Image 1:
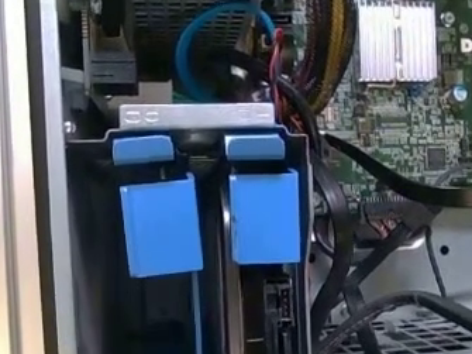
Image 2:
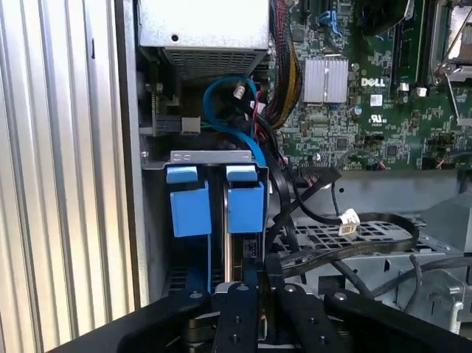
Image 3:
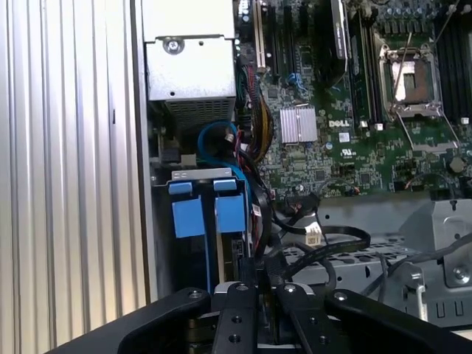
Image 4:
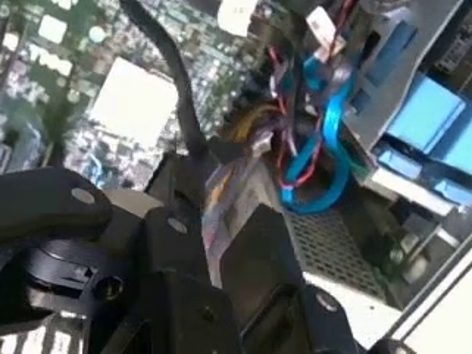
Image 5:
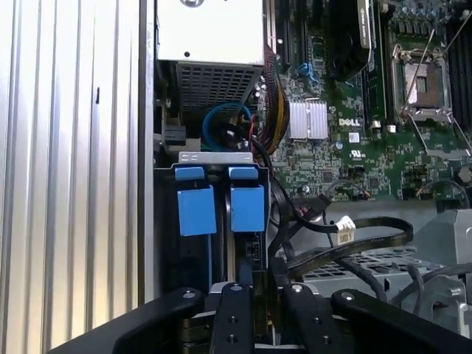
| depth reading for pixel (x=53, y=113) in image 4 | 366 mm |
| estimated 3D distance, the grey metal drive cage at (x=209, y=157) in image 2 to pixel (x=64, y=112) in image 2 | 214 mm |
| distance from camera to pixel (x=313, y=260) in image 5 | 180 mm |
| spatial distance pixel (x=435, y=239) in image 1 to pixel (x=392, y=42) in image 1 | 114 mm |
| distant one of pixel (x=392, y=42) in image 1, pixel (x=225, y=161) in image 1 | pixel (x=392, y=42) in image 1 |
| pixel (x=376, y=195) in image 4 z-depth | 336 mm |
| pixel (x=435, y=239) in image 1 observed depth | 321 mm |
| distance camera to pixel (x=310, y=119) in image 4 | 307 mm |
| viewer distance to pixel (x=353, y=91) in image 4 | 288 mm |
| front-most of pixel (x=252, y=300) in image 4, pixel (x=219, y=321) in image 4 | pixel (x=219, y=321) in image 4 |
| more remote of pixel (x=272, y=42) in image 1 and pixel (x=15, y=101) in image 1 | pixel (x=15, y=101) in image 1 |
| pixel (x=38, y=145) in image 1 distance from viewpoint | 144 mm |
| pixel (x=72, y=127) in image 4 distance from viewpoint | 371 mm |
